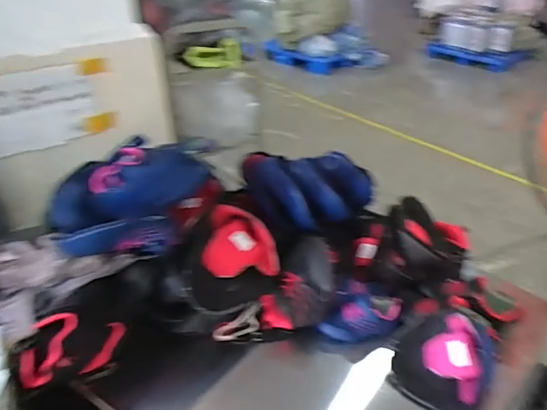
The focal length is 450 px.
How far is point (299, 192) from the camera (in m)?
0.876
